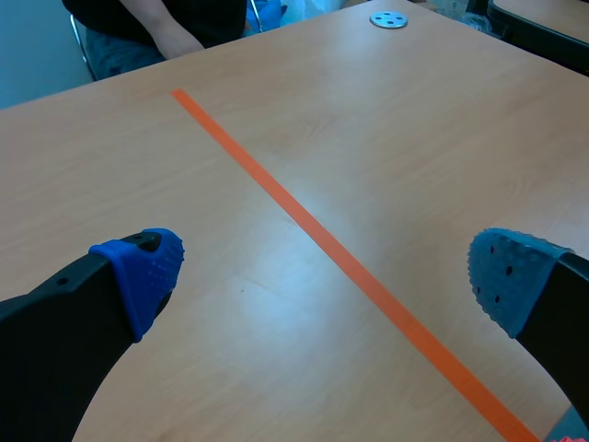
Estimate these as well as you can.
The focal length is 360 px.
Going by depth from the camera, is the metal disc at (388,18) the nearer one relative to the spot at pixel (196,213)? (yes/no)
No.

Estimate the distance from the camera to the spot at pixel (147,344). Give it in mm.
299

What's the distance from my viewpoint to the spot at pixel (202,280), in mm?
337

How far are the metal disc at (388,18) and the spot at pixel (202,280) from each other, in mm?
630

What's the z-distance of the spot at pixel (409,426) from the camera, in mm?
268

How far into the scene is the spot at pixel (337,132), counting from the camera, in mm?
475

